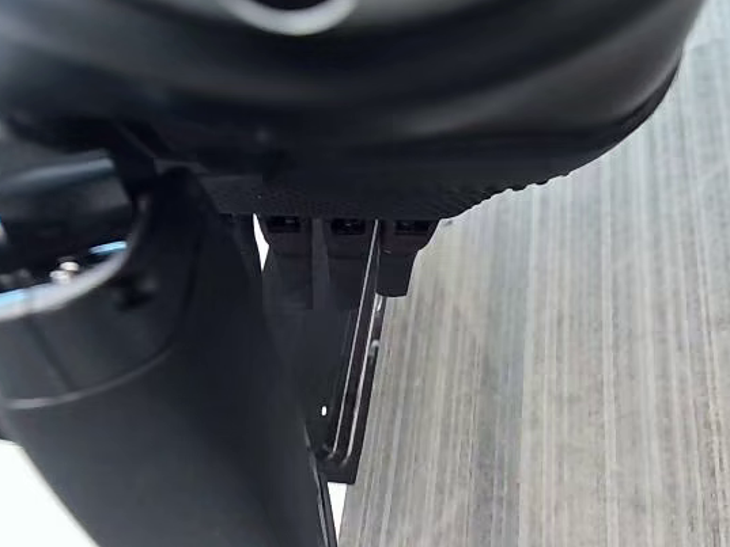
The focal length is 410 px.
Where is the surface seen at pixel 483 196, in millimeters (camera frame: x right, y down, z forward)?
(23, -15, 80)

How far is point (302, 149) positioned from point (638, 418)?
2.251 feet

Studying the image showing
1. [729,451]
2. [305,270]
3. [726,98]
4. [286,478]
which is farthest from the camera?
[726,98]

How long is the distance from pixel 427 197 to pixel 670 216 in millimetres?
729

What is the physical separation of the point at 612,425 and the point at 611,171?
42.0 centimetres

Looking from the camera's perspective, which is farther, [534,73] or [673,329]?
[673,329]

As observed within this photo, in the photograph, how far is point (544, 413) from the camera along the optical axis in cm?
65.1

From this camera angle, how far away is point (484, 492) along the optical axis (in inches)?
26.09

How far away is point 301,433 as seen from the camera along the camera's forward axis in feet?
0.275

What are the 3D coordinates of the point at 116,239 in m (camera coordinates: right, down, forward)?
(-0.033, -0.005, 0.053)

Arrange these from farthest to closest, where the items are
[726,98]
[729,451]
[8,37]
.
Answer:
[726,98] → [729,451] → [8,37]

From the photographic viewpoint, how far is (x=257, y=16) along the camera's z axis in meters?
0.044

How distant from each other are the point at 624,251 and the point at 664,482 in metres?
0.333

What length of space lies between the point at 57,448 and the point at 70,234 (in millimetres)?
28

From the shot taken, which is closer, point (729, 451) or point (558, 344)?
point (729, 451)

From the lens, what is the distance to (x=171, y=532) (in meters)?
0.062

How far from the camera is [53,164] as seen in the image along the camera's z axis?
0.048 meters

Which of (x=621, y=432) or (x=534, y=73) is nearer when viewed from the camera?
(x=534, y=73)

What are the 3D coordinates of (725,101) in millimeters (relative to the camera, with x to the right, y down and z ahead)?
(547, -263, 643)

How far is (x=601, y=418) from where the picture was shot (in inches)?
23.79

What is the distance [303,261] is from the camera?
13.1cm

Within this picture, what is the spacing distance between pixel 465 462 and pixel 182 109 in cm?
76.1

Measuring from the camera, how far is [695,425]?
53.8 cm
